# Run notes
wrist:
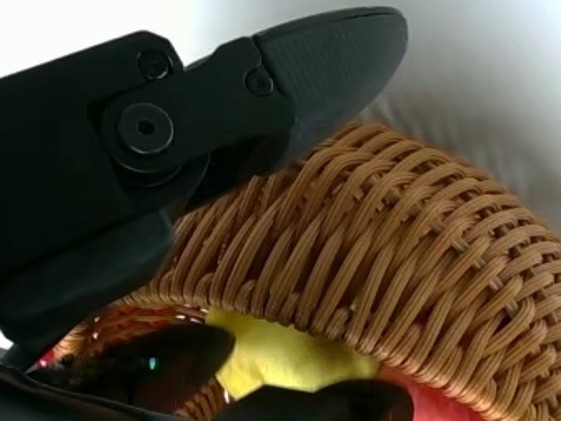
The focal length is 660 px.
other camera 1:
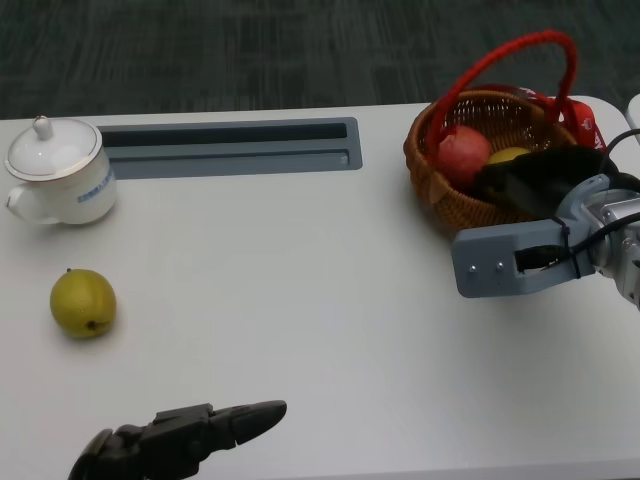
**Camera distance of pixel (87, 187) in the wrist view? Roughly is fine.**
About 8 centimeters

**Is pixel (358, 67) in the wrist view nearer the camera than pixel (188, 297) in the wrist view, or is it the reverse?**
Pixel (358, 67) in the wrist view

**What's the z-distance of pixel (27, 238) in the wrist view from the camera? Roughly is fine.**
About 7 centimeters

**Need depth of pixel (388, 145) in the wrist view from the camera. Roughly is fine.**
About 16 centimeters

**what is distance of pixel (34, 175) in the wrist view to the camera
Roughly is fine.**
About 8 centimeters

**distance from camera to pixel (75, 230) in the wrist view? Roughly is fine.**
About 8 centimeters

